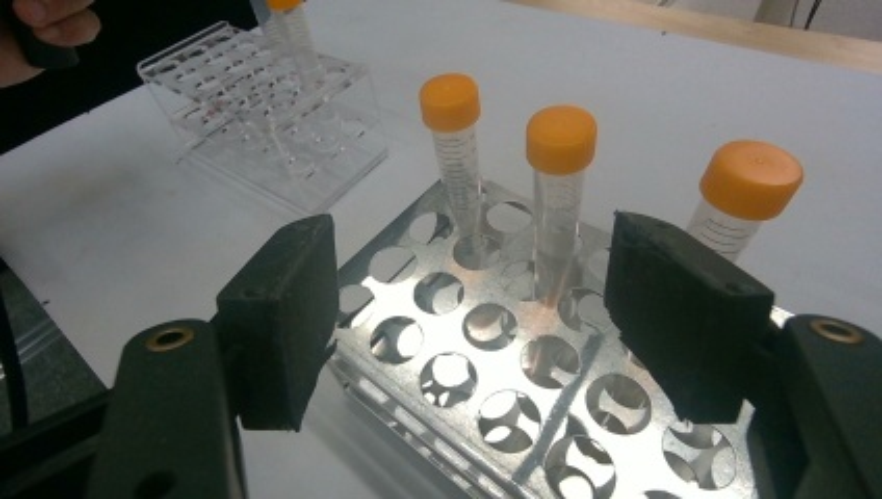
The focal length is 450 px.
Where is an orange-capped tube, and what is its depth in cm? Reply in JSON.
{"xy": [448, 92], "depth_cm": 15.5}
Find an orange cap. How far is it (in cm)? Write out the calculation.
Location: (751, 179)
Edges: (734, 214), (769, 143)
Size in the image = sqrt((769 - 734)^2 + (214 - 143)^2) = 79 px
Real size: about 2.1 cm
Depth = focal length * real size / size in the image = 450 * 2.1 / 79 = 12.0 cm
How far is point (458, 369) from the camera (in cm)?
14.7
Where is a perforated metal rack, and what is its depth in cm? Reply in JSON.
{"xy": [504, 379], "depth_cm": 14.3}
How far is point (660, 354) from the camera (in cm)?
8.4
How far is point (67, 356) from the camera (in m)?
1.063
